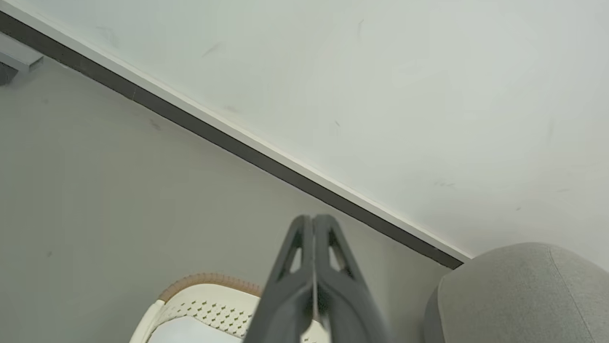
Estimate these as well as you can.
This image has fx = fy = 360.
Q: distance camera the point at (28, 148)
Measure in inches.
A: 22.0 inches
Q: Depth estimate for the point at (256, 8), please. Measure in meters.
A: 0.627 meters
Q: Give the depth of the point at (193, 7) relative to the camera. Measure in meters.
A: 0.636 meters
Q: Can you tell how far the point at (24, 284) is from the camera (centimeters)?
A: 43.3 centimeters
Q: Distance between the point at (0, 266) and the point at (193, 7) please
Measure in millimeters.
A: 492 millimeters
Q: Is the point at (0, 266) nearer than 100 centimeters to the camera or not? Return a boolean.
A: true
